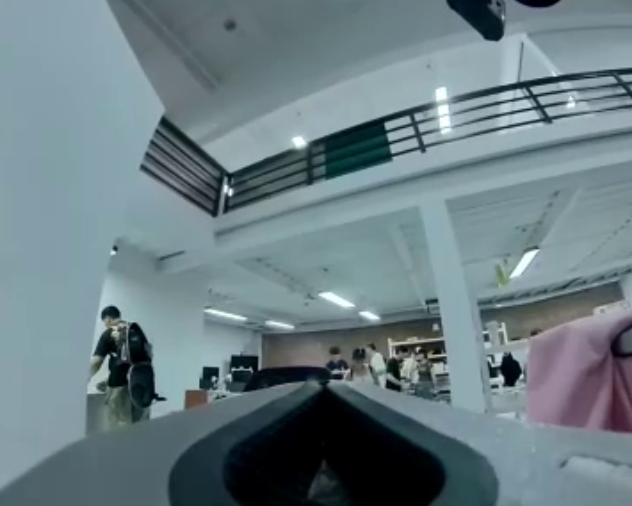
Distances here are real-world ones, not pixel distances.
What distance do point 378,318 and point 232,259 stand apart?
16.037 feet

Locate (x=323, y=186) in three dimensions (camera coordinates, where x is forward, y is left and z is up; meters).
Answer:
(2.616, -0.069, 0.664)

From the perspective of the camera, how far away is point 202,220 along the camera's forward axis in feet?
9.86

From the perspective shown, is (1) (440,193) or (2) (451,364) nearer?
(2) (451,364)

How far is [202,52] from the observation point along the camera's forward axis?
3936mm

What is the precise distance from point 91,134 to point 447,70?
5.92 metres

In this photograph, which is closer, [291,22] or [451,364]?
[451,364]

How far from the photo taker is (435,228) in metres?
2.10

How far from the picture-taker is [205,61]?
4.07 metres

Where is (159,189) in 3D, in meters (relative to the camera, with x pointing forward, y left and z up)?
(2.516, 1.610, 0.641)

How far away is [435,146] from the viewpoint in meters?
2.59

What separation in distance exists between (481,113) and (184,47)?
488.9cm

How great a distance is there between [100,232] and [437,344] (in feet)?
25.13

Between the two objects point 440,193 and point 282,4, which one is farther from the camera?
point 282,4

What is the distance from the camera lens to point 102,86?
67.3 centimetres

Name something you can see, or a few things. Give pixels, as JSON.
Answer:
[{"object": "pink garment", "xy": [586, 375]}]

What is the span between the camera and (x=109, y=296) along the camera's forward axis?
9.570 ft

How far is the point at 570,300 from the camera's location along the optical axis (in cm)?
550.0
